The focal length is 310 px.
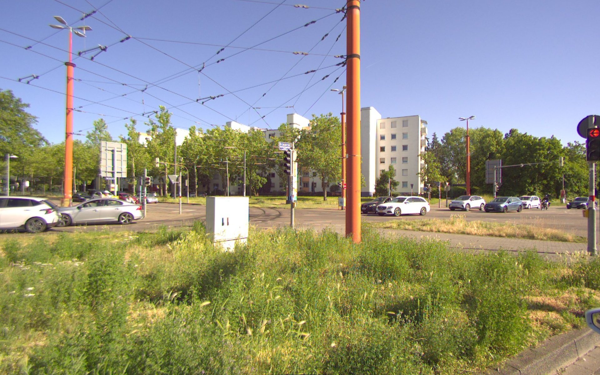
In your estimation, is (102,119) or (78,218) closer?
(78,218)

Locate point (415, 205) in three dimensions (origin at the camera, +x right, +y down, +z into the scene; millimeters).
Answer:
(8654, 1127, 23602)

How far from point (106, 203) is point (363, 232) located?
14400 millimetres

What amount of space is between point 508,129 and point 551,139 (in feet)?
79.7

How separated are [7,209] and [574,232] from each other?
2121 centimetres

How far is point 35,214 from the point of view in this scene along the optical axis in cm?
1244

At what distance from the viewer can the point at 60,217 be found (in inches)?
515

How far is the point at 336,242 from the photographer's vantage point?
7659 millimetres

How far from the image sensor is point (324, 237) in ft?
26.2

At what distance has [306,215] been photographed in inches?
832

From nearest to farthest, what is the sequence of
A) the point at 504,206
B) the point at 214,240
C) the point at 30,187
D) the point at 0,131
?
the point at 214,240, the point at 504,206, the point at 0,131, the point at 30,187

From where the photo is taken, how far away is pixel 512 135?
254ft

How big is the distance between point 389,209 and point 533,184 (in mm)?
55213

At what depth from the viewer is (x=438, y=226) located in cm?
1303

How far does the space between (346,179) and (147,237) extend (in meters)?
6.00

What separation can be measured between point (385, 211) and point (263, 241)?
17080 millimetres

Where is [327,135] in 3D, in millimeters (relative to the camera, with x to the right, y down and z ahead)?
(4578, -9435, 55533)

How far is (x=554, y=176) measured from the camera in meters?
62.5

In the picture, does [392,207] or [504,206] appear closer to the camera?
[392,207]

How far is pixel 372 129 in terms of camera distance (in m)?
73.3

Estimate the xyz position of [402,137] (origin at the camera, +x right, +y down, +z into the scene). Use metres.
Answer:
(23.63, -11.97, 72.61)

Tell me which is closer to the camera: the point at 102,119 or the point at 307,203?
the point at 307,203

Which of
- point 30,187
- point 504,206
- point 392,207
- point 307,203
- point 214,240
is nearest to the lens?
point 214,240
